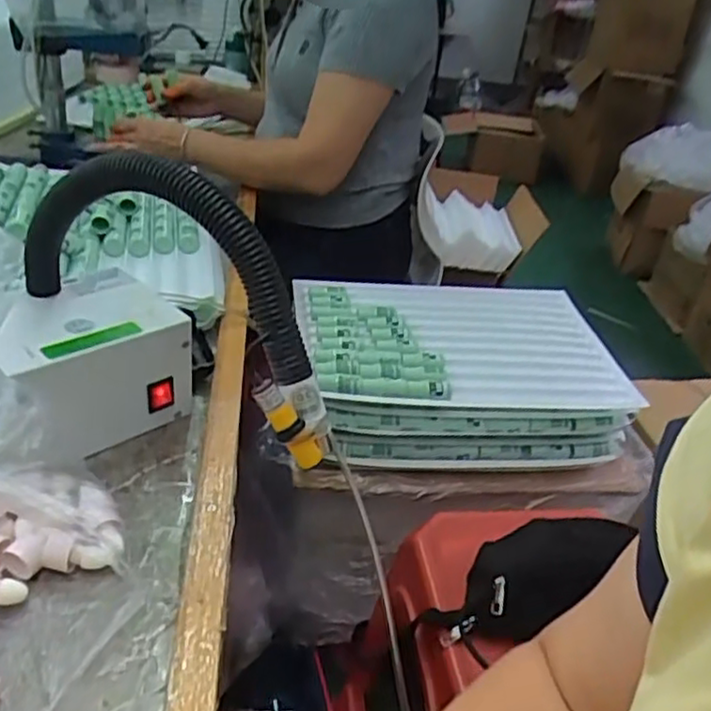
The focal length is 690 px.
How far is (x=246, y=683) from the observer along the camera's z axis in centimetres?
108.6

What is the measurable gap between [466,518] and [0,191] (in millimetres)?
759

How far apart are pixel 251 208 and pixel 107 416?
2.194ft

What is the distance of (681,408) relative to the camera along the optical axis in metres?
1.541

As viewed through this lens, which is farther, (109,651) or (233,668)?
(233,668)

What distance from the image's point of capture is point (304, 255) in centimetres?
133.0

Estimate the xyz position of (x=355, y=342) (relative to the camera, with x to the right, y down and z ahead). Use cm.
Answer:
(-0.1, -1.7, 92.8)

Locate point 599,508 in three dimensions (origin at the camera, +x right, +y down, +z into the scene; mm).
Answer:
(334, 209, 945)

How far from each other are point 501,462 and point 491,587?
0.918ft

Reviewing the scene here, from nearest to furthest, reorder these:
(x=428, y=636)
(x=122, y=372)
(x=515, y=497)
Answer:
1. (x=122, y=372)
2. (x=428, y=636)
3. (x=515, y=497)

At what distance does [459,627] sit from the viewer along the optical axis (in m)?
0.694

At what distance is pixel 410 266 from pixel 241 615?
866mm

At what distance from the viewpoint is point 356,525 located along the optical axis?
1004mm

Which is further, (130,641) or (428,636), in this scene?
(428,636)

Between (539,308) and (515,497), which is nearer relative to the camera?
(515,497)

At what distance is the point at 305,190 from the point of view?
1.159m

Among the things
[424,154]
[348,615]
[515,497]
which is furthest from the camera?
[424,154]

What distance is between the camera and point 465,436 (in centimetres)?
91.1

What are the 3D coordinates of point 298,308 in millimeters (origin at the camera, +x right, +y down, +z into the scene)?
(-85, -70, 1033)

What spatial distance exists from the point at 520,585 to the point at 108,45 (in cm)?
99.6

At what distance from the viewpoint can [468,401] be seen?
0.882 m

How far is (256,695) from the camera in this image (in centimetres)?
109.3

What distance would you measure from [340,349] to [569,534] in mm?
359
